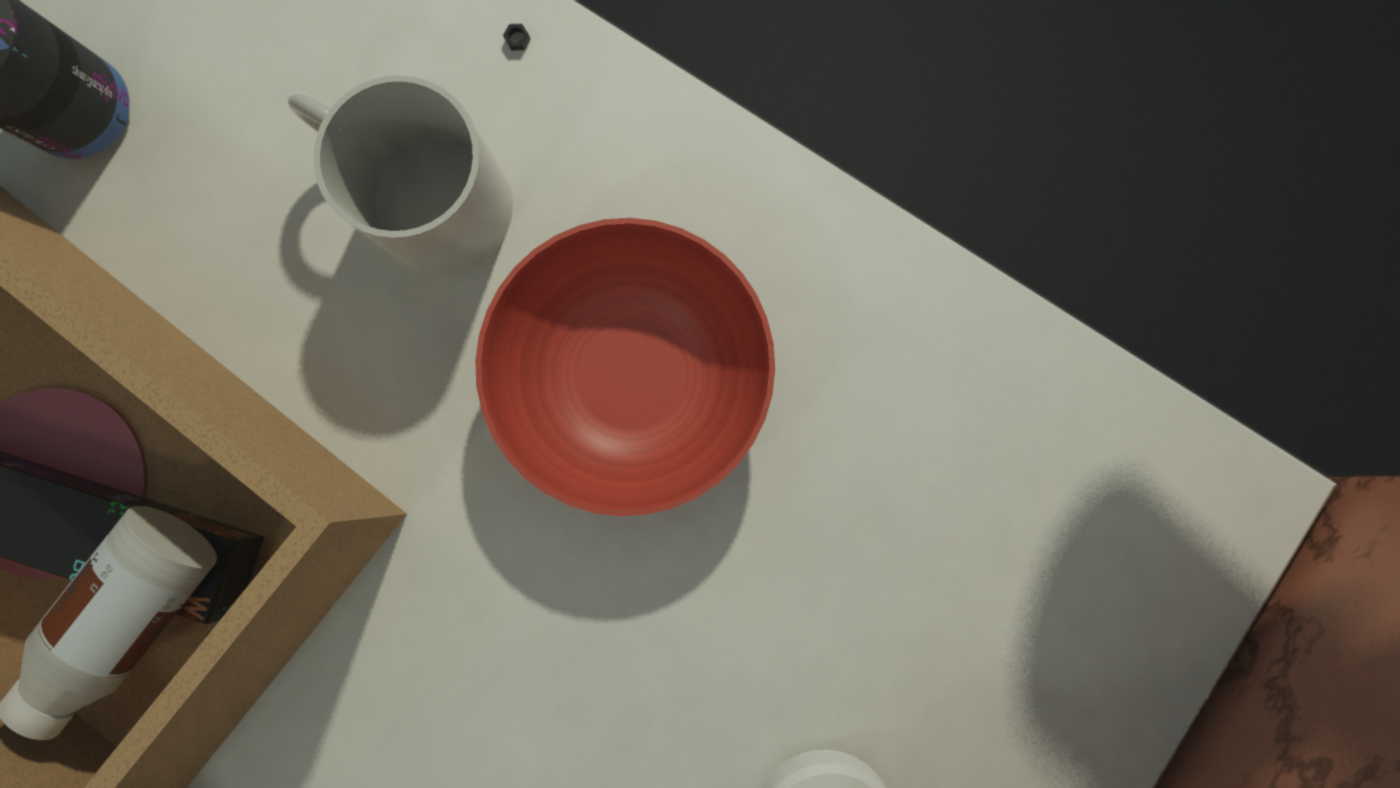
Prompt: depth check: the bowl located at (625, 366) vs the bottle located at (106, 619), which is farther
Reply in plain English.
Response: The bowl, it's more distant.

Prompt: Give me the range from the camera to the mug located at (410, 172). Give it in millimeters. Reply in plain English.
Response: Maybe 585 millimetres.

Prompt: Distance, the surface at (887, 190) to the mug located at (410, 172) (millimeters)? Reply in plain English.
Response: Best guess: 1046 millimetres.

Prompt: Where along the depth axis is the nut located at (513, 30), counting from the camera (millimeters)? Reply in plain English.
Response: Looks like 592 millimetres.

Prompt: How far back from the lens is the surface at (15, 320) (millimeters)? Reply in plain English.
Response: The camera is 580 millimetres from the surface at (15, 320).

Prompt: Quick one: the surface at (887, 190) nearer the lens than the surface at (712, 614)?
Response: nope

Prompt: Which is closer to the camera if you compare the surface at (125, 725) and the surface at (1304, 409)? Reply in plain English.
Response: The surface at (125, 725), it seems.

